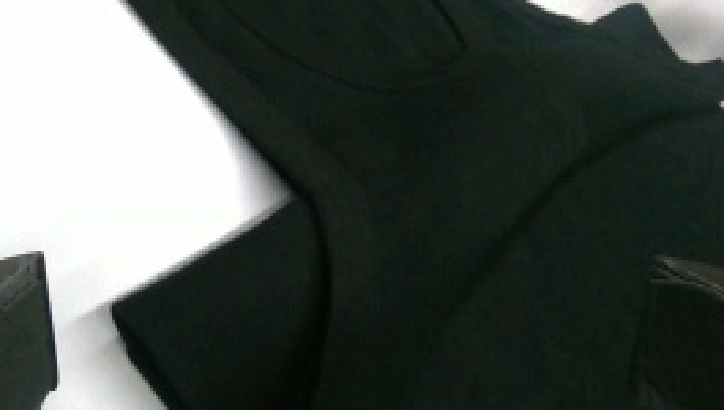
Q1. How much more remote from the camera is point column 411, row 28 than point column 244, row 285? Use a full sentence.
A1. Point column 411, row 28 is farther from the camera than point column 244, row 285 by 122mm.

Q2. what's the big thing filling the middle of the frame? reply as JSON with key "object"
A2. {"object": "dark garment"}

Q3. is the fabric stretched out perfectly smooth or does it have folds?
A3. It has some folds or creases in it.

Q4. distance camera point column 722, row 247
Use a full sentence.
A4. Point column 722, row 247 has a depth from the camera of 301mm.

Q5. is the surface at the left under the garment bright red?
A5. no, it's white

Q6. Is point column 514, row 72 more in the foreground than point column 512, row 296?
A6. no

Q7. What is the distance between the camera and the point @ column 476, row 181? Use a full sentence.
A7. From where the picture was taken, the point @ column 476, row 181 is about 249mm away.

